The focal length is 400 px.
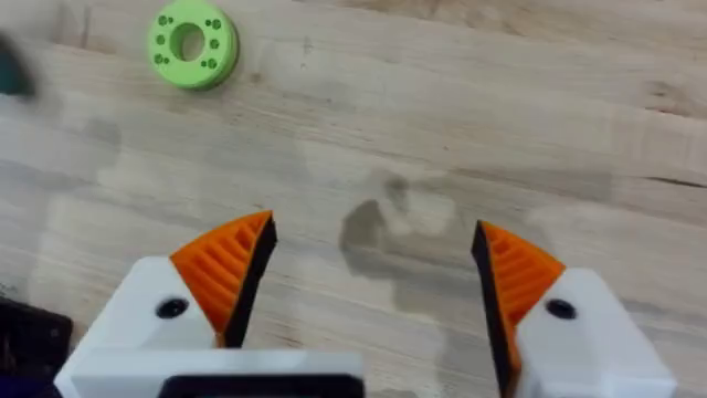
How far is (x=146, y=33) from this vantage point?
1.402ft

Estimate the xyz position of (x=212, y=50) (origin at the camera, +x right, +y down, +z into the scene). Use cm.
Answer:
(-14.3, -14.1, 39.7)

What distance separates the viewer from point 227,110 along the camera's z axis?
416 millimetres

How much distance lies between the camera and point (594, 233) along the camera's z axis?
1.216ft

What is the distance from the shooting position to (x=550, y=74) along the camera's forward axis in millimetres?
374

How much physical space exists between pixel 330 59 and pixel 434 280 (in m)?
0.24

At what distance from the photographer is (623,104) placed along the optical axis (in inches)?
14.41

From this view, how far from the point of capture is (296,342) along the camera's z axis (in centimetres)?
41.0

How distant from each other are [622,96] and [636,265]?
154 mm

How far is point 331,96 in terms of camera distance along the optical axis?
1.317ft

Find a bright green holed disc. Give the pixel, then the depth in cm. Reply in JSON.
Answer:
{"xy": [190, 45], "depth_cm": 41.7}

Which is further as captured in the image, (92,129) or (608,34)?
(92,129)

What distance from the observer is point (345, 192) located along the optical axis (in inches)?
15.80

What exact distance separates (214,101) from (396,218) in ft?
0.73

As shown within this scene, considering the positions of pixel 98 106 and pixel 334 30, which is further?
pixel 98 106

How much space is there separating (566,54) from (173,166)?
402mm

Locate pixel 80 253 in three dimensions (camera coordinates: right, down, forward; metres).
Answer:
(-0.304, 0.066, 0.441)
